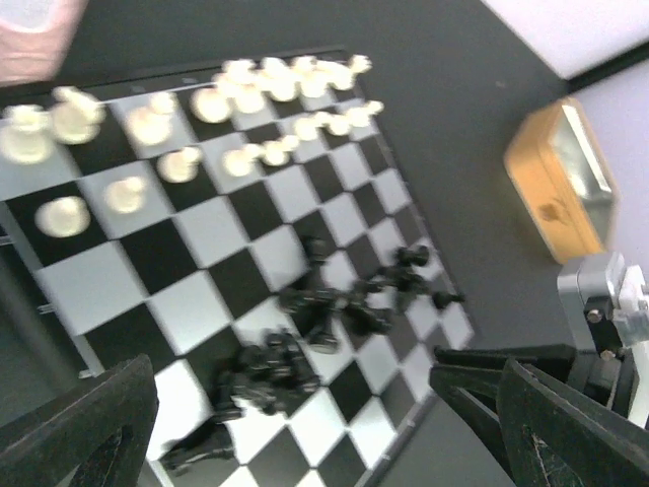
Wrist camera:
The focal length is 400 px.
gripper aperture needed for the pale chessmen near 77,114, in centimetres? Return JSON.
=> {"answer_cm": 2.5}
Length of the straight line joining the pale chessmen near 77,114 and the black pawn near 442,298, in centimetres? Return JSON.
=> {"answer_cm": 27.4}
